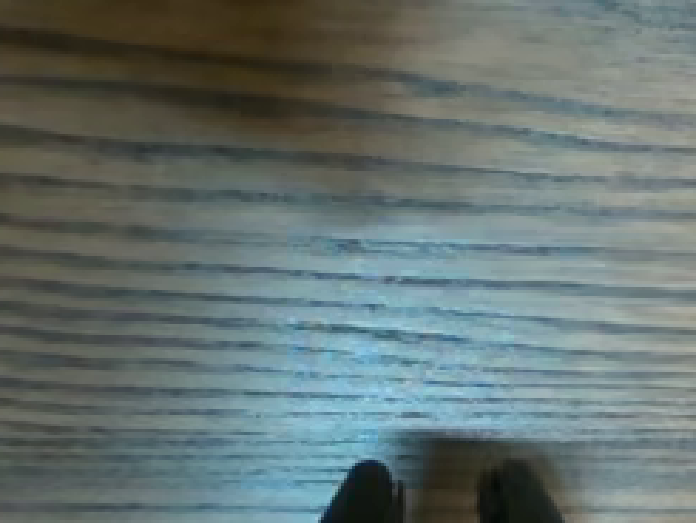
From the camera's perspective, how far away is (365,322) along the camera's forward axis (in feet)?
0.412

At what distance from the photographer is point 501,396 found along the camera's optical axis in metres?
0.132

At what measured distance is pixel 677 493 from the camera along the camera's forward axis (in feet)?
0.460

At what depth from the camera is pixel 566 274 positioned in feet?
0.401

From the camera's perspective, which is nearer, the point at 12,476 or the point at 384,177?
the point at 384,177

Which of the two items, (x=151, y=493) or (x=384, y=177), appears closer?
(x=384, y=177)

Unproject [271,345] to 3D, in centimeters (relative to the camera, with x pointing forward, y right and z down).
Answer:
(12.7, -1.0, 1.1)

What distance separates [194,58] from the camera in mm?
108

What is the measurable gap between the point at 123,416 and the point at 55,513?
21 mm

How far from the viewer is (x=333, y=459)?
13.7cm

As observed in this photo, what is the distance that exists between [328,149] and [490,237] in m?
0.024

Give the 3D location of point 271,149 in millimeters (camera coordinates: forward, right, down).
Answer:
(114, -9, -14)

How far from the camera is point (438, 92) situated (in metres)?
0.110

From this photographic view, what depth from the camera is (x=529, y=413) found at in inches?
5.24

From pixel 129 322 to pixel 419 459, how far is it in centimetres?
4.6

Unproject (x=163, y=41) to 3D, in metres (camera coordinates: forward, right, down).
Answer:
(0.108, -0.021, -0.026)

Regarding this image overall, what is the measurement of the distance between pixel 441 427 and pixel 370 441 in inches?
0.41

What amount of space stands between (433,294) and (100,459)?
53 millimetres

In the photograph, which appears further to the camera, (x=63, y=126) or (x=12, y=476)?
(x=12, y=476)

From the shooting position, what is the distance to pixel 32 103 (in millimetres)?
111
